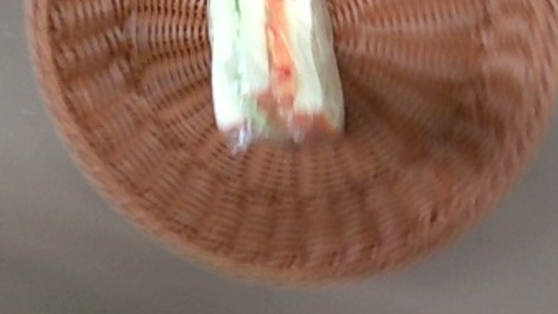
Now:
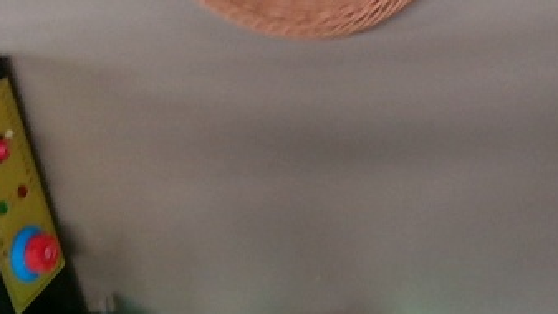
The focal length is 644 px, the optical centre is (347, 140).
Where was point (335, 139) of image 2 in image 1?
out of view
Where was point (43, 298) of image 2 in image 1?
out of view
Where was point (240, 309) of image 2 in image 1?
out of view
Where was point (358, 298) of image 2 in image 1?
out of view
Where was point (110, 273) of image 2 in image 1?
out of view
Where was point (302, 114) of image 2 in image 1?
out of view
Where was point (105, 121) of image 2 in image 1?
out of view
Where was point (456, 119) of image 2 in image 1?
out of view
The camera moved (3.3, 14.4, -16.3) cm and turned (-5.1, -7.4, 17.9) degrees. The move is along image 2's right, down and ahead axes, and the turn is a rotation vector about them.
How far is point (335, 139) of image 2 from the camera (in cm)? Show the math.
In image 1: out of view, so can't triangulate
Depth by eye ≈ 65.7 cm
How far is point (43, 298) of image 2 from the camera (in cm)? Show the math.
In image 1: out of view, so can't triangulate
Depth by eye ≈ 71.4 cm
